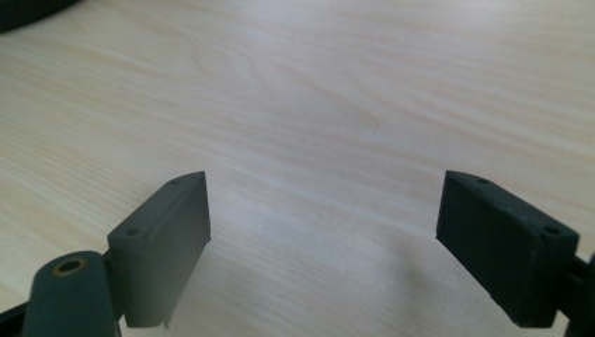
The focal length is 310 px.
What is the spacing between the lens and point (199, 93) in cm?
17.0

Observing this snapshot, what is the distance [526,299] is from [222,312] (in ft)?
0.309

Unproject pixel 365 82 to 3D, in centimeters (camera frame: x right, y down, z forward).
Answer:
(3.8, -4.8, 17.0)

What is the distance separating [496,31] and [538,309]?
0.183 metres

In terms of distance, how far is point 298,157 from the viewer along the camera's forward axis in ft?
0.480

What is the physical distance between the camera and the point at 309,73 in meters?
0.175

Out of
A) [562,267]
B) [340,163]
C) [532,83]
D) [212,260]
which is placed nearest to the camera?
[562,267]

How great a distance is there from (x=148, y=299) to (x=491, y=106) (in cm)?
17.5

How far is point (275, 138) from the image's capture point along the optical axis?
15.2 cm

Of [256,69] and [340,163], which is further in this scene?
[256,69]

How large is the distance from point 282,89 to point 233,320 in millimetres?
116

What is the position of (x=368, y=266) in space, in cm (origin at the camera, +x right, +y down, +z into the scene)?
(2.8, 3.9, 12.0)

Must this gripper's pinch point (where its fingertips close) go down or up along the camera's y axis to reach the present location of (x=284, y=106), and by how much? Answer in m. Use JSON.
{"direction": "up", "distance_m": 0.040}

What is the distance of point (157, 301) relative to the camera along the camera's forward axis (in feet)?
0.218

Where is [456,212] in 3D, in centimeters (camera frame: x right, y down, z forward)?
(4.6, 1.3, 8.8)

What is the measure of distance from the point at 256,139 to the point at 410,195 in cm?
7.7

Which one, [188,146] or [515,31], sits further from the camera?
[515,31]

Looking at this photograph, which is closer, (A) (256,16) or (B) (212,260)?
(B) (212,260)

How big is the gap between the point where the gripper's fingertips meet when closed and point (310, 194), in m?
0.025

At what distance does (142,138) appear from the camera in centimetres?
15.5

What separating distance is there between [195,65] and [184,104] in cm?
3.1

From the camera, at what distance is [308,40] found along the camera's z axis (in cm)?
19.0

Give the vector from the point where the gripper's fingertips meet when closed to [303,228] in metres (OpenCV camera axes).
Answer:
(-0.006, 0.019, 0.016)

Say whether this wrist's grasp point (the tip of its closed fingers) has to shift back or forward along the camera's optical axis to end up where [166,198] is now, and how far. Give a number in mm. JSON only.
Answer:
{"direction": "back", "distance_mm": 33}

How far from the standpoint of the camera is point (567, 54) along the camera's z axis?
0.178 metres

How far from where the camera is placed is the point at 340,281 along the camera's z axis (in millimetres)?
117

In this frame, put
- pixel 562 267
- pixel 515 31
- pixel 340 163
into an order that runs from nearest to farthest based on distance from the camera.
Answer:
pixel 562 267 < pixel 340 163 < pixel 515 31
